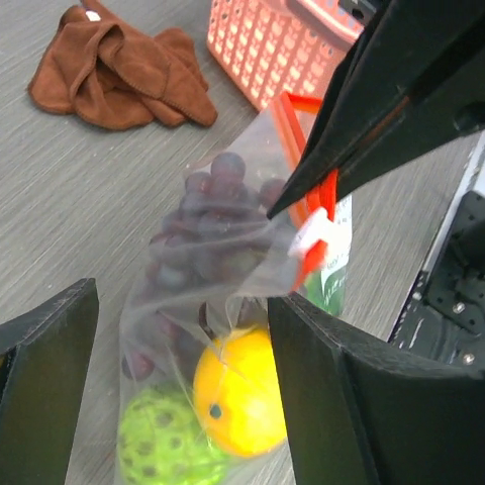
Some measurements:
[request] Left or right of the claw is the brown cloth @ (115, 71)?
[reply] left
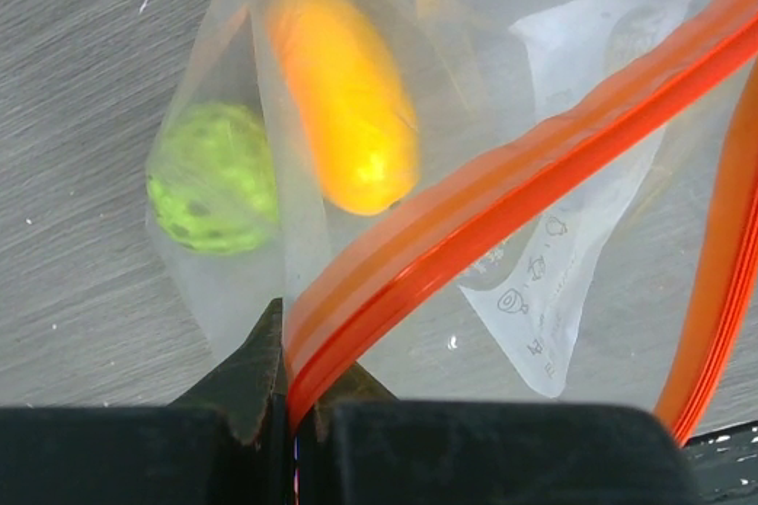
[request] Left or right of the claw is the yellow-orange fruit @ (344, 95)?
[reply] right
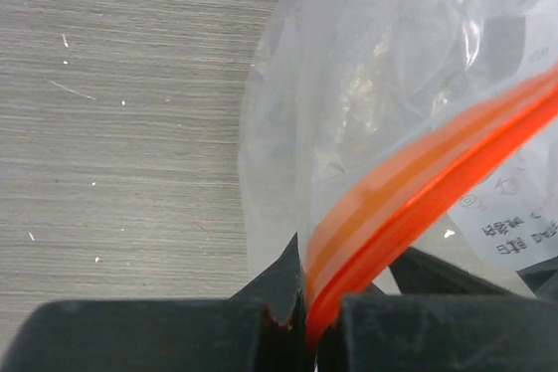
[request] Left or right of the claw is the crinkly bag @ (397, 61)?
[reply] right
